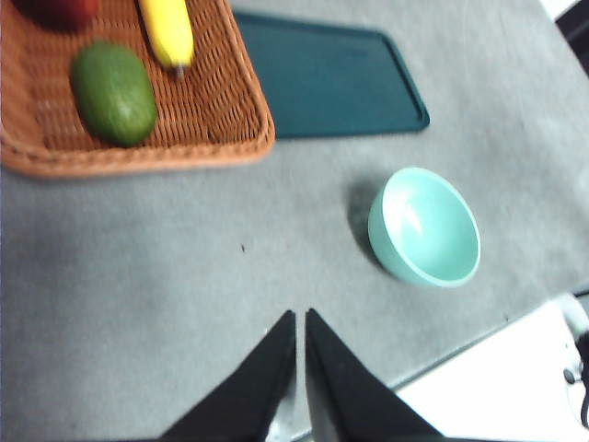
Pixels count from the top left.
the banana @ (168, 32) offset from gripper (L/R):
Left by 112mm.
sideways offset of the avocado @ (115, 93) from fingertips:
Left by 129mm.
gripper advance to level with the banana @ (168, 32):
279mm.
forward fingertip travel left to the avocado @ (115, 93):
197mm.
